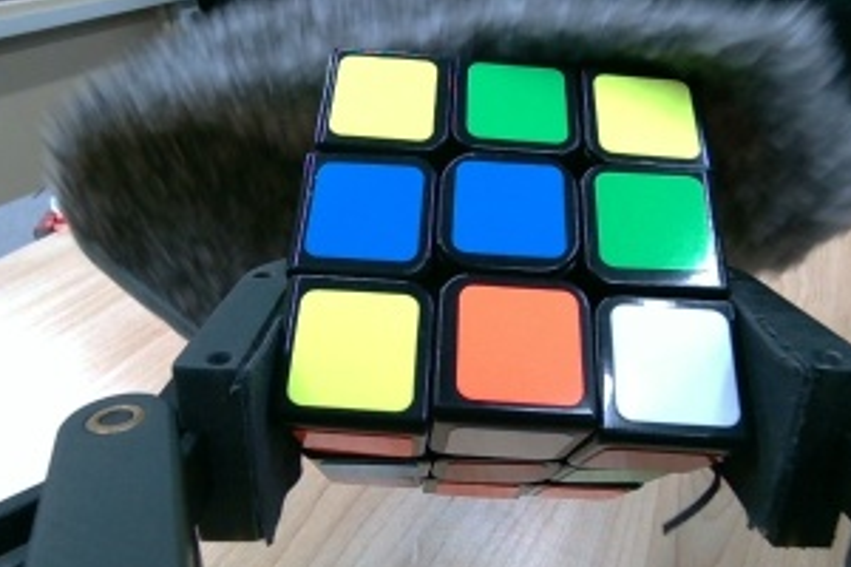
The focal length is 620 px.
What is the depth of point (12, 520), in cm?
6.8
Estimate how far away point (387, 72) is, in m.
0.10
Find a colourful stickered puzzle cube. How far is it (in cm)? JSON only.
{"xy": [509, 364], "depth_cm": 8.2}
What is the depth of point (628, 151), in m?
0.10
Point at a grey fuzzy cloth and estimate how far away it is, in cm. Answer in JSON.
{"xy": [597, 9], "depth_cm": 11.1}
